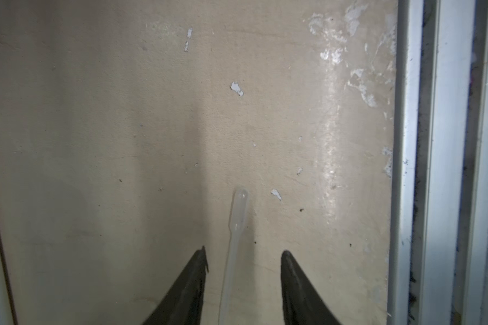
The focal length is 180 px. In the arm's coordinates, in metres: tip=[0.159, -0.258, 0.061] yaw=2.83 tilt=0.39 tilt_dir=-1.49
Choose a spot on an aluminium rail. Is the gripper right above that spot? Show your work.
Aluminium rail: at (413, 168)
Where the gripper would land: (252, 218)
Offset right in the picture: about 0.115 m
Offset up in the picture: about 0.037 m
Picture right, in the arm's axes = (cos(yaw), sin(yaw)) = (cos(2.83), sin(2.83)) = (-0.952, 0.307)
Picture up, in the arm's axes = (-sin(yaw), cos(yaw)) = (-0.307, -0.952)
Move = offset right * picture right + offset up * picture up = 0.115 * (-0.952, 0.307) + 0.037 * (-0.307, -0.952) = (-0.121, 0.000) m
New position = tip + move = (0.159, -0.258) + (-0.121, 0.000) = (0.038, -0.258) m
Length of the move = sqrt((-0.121)^2 + 0.000^2) = 0.121 m
Lined up (within 0.02 m)? 0.121 >= 0.02, so no
